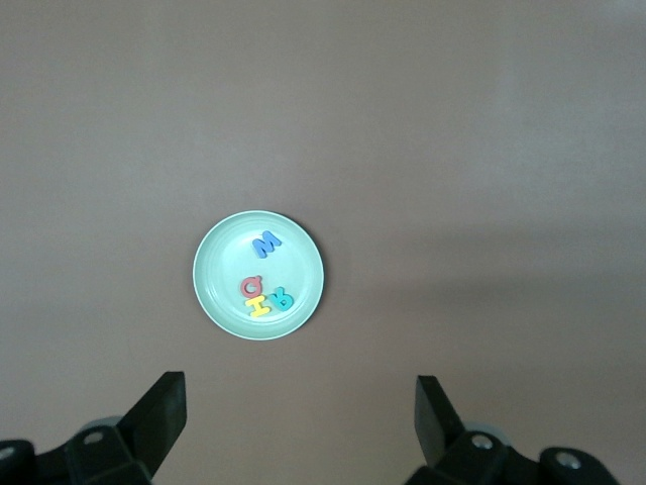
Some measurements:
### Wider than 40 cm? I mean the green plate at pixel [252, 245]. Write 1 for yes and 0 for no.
0

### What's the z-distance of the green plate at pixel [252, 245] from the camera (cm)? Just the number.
60.9

